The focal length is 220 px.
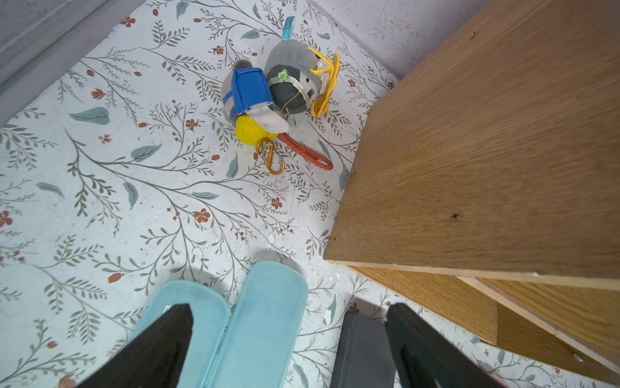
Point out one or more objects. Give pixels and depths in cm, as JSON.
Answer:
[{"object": "plush keychain toy", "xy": [285, 91], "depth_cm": 26.0}]

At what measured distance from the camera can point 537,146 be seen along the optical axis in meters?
0.121

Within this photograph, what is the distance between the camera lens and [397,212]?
0.198 metres

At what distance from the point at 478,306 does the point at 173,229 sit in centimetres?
43.8

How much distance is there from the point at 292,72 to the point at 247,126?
80 millimetres

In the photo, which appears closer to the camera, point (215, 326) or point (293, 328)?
point (215, 326)

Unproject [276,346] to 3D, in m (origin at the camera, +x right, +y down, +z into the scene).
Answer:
(-0.020, 0.158, 0.237)

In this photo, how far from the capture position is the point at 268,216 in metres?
0.268

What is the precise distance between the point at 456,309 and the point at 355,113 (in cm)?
31.4

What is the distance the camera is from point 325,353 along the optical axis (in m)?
0.255

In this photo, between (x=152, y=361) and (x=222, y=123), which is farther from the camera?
(x=222, y=123)

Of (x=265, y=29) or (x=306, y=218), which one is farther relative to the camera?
(x=265, y=29)

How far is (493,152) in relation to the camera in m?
0.142

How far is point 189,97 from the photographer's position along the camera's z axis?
10.58 inches

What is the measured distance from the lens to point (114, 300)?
0.659 feet

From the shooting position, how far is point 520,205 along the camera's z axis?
0.116 m

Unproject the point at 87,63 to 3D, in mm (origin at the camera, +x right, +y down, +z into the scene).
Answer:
(-227, -132, 238)

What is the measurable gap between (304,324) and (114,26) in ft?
1.315
